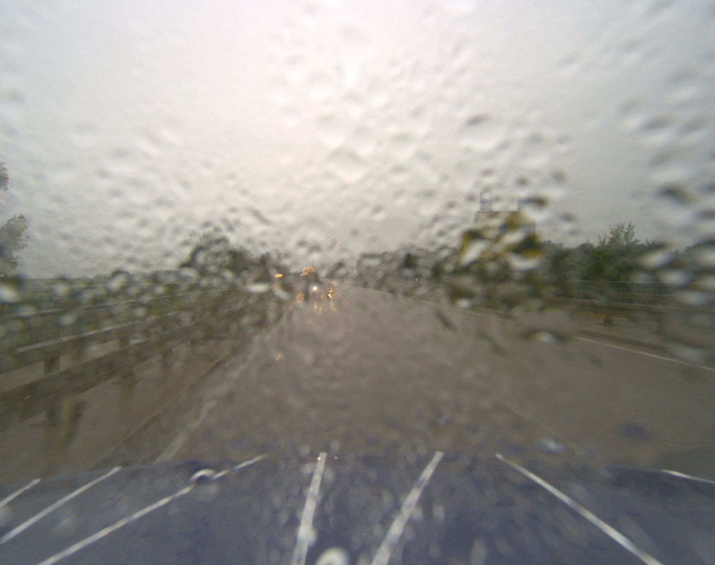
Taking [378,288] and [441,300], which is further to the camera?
[378,288]

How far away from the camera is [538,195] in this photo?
17.2m

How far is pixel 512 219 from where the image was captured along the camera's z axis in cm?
1754

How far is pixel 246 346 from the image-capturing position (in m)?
8.08

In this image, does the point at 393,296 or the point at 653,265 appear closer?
the point at 653,265

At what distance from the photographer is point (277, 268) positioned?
70279 millimetres

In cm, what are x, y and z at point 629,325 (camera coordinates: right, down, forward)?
(598, 96, 832)

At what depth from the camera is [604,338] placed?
8.44 meters

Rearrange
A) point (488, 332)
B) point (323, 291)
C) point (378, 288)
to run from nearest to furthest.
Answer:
point (488, 332)
point (323, 291)
point (378, 288)

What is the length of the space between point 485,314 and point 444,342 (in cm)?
541

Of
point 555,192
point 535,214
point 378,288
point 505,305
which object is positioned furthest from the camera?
point 378,288

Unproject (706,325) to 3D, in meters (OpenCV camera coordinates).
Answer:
(6.17, 0.77, 6.80)

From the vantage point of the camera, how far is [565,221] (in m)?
16.5

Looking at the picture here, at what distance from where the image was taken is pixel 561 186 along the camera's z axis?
16.5 metres

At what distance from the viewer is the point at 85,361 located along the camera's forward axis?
12.0ft

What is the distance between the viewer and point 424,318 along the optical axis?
13.3 meters

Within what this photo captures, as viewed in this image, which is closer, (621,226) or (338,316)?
(338,316)

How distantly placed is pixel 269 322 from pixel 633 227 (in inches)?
752

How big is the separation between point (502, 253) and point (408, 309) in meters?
5.38

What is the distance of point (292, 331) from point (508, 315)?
7.64m

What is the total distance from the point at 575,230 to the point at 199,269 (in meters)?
26.2

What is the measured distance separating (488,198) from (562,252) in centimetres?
413

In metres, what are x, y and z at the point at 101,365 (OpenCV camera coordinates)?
(-4.72, 1.52, 5.88)
